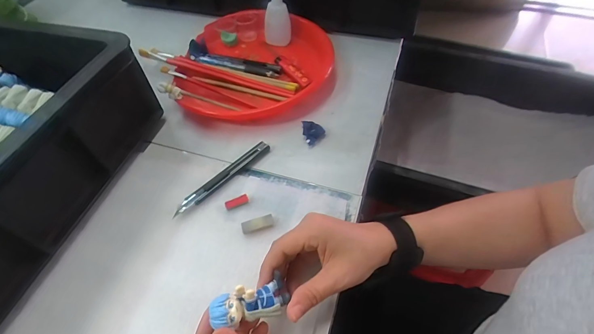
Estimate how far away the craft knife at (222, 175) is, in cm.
39.3
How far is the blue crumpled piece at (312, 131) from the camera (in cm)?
43.3
